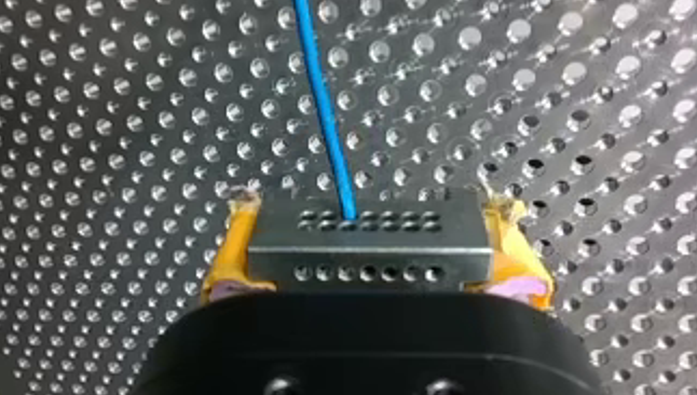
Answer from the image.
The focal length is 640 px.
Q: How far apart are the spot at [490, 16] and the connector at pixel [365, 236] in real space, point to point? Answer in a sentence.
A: As the crow flies, the spot at [490, 16] to the connector at pixel [365, 236] is 16.6 cm.
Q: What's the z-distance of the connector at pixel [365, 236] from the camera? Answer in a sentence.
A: The scene depth at the connector at pixel [365, 236] is 12.3 cm.
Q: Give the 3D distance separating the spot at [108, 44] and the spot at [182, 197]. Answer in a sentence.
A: Taking depth into account, the spot at [108, 44] and the spot at [182, 197] are 8.6 cm apart.
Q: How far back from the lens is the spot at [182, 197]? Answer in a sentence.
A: The z-distance from the camera to the spot at [182, 197] is 35.2 cm.
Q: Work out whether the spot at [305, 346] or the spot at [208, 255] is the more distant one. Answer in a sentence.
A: Between the spot at [305, 346] and the spot at [208, 255], the one lying at greater depth is the spot at [208, 255].
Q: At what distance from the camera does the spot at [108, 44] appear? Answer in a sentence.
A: Looking through the camera, the spot at [108, 44] is about 32.8 cm away.
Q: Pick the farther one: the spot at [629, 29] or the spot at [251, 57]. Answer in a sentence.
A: In this photo, of the spot at [629, 29] and the spot at [251, 57], the more distant one is the spot at [251, 57].
